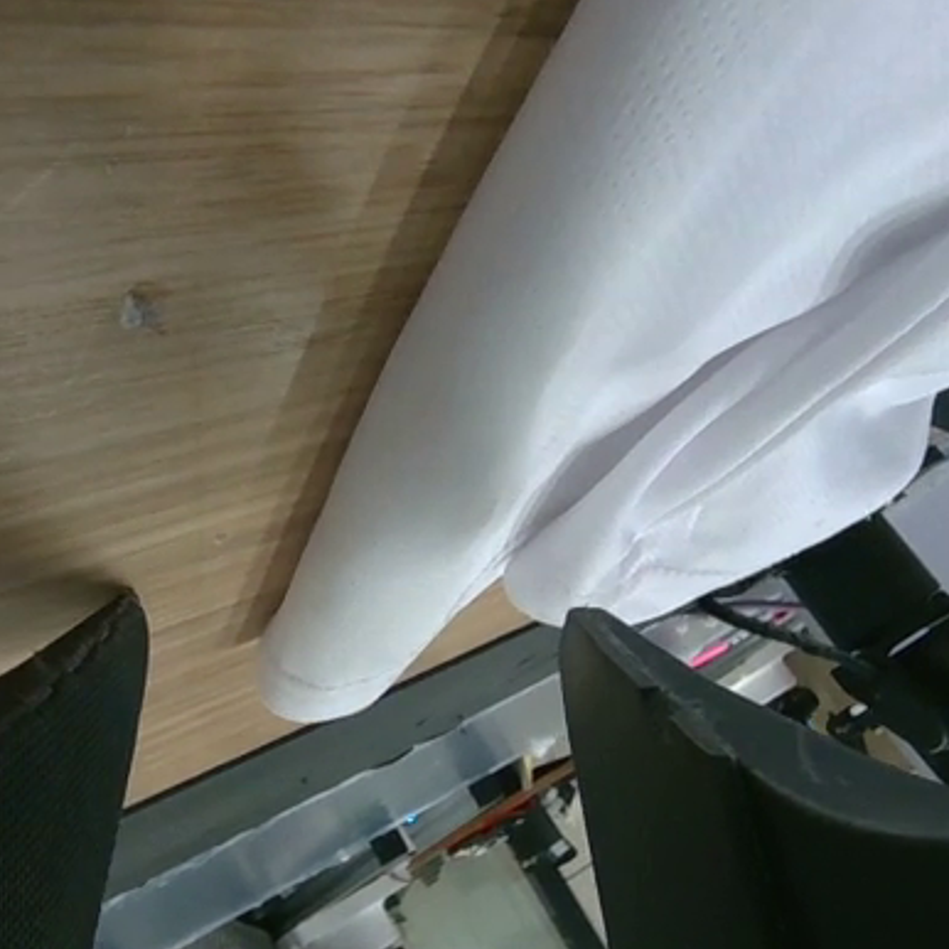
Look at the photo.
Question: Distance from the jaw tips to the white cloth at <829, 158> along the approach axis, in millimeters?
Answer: 24 mm

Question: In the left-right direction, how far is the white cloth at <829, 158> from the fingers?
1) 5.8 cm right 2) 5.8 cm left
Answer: 1

